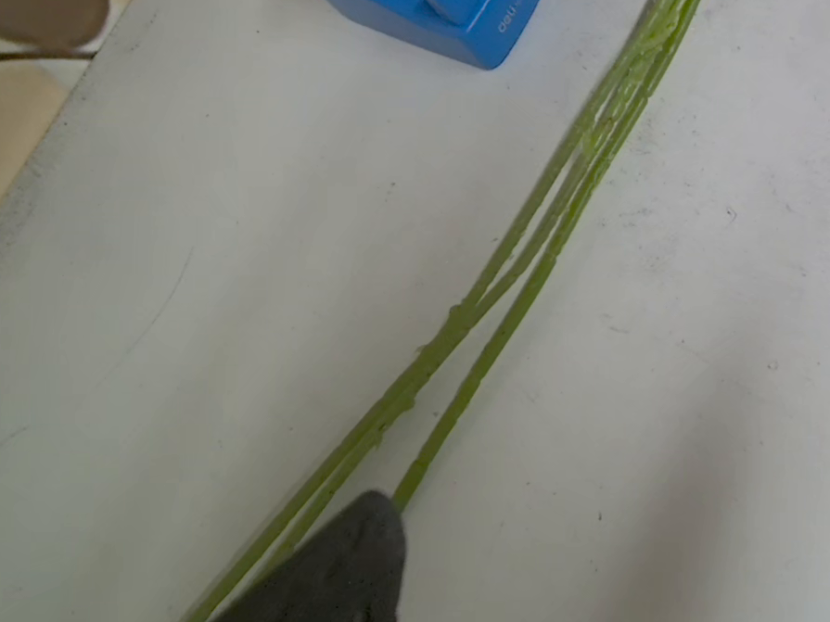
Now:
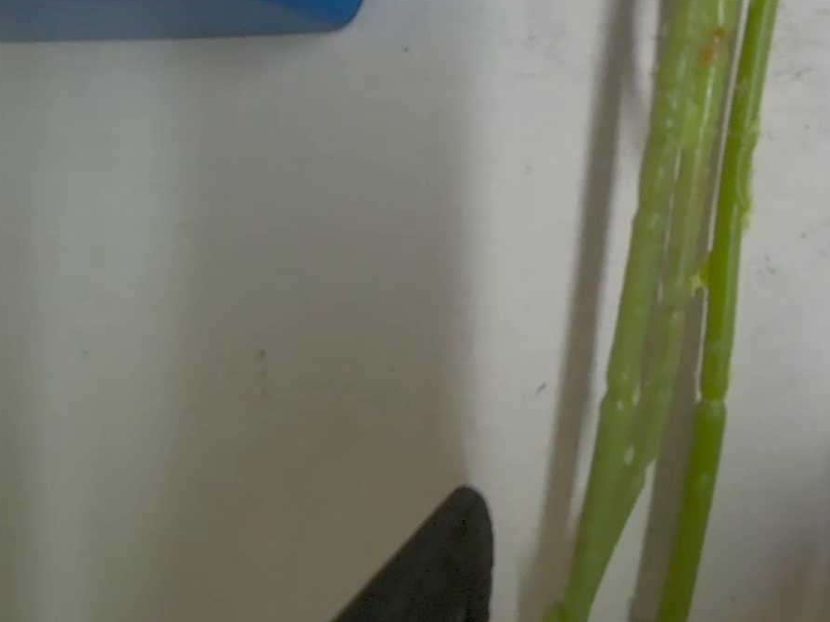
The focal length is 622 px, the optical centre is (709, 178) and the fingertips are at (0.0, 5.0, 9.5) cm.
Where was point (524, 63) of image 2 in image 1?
[548, 109]
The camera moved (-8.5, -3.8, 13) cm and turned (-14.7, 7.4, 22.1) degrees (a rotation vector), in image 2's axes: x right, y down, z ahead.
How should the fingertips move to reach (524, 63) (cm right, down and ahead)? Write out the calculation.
Same point in image 1: (548, 109)
Lens distortion: small
Without the rotation = (548, 109) rotated by (14.7, -7.4, -22.1) degrees = (401, 27)
Parallax in x = 401 − 524 = -123 px
Pixels from centre = 401 − 709 = -308 px
Depth = (focal length × move right − pixels from centre × move ahead) ÷ parallax = (622 × (-8.5) − (-308) × 13) ÷ (-123) = (-5287 − (-4004)) ÷ (-123) = -1283 ÷ (-123) = 10.4 cm
Right of the camera = (x − centre x) × depth ÷ focal length = (524 − 709) × 10.4 ÷ 622 = -3.1 cm
Down from the camera = (y − centre y) × depth ÷ focal length = (63 − 178) × 10.4 ÷ 622 = -1.9 cm
Offset = (right, down, depth) − fingertips = (-3.1, -1.9, 10.4) − (0.0, 5.0, 9.5) = (-3.1, -6.9, 0.9) cm
Between the fingers? no
